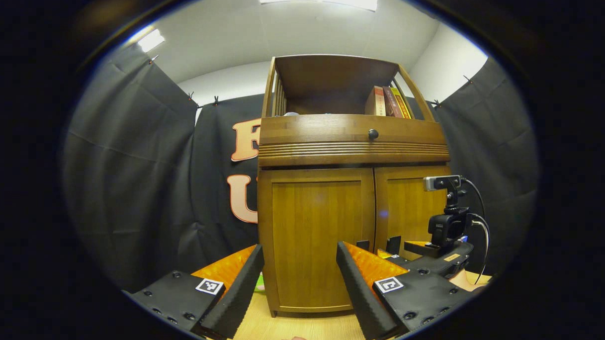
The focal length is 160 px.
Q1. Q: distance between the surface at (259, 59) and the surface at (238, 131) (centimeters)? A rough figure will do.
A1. 160 centimeters

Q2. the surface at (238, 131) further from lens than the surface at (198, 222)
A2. Yes

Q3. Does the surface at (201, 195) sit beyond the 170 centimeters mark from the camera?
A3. No

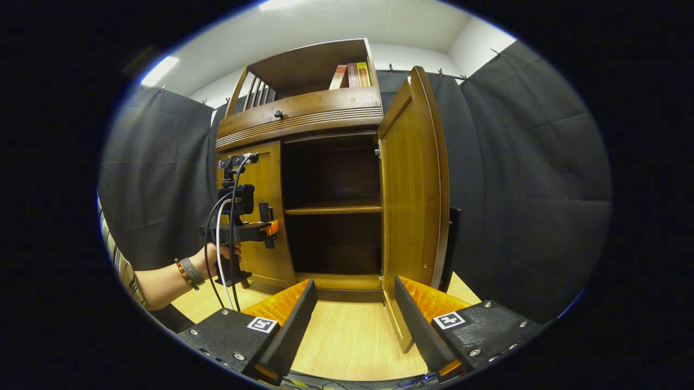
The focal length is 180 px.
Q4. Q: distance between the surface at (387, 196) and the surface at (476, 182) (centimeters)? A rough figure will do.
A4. 84 centimeters

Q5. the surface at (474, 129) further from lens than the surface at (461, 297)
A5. Yes

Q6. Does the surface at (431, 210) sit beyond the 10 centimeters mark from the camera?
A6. Yes

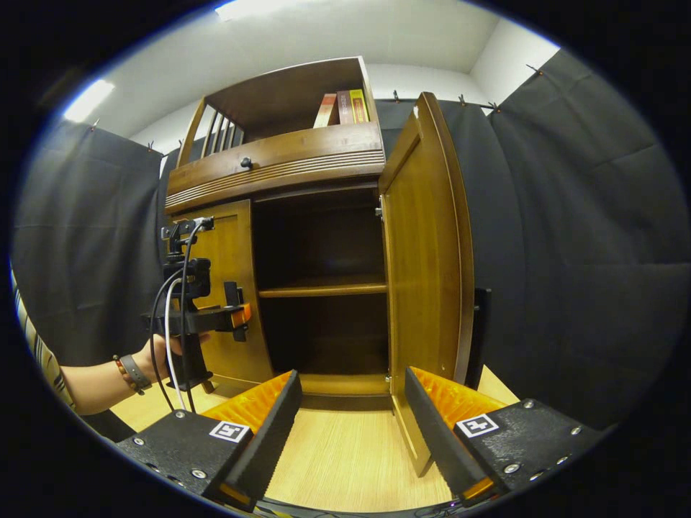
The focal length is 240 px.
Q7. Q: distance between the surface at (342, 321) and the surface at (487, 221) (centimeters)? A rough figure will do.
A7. 79 centimeters

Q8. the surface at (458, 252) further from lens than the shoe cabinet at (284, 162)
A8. No

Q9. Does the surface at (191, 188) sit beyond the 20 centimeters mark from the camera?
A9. Yes

